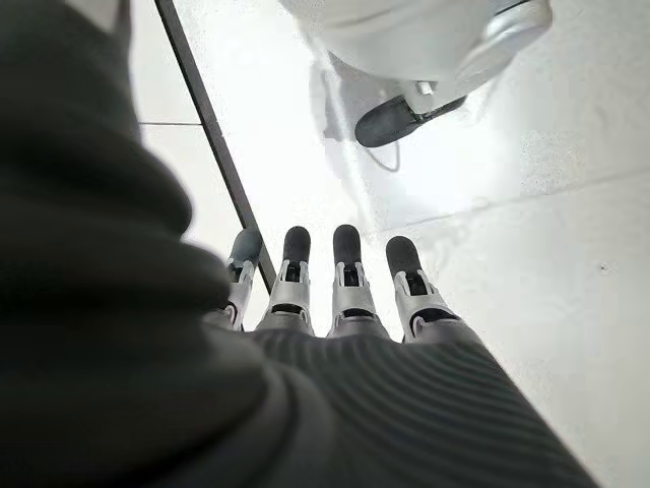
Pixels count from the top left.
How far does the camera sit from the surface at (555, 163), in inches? Approximately 19 inches.
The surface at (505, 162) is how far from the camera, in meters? Approximately 0.51 meters.
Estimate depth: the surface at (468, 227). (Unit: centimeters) Approximately 56 centimeters.
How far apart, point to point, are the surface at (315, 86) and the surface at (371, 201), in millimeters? Approximately 245 millimeters.
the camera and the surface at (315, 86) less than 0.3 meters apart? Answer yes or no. No.
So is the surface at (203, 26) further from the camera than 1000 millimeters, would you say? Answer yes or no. No.
